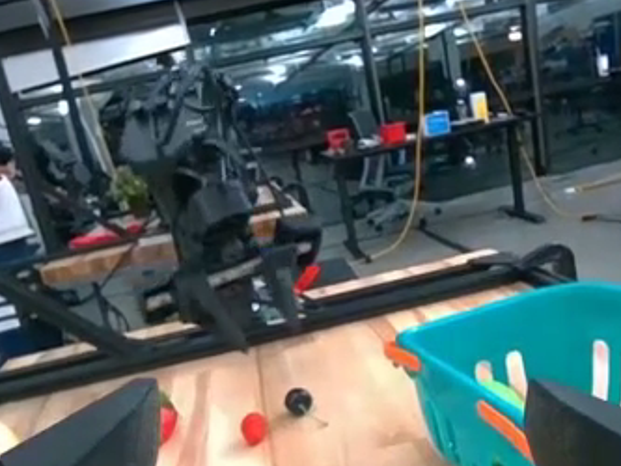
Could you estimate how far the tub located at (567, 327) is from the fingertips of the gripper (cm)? 39.3 cm.
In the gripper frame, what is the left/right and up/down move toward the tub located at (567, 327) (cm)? Right 18.8 cm, then down 12.3 cm.
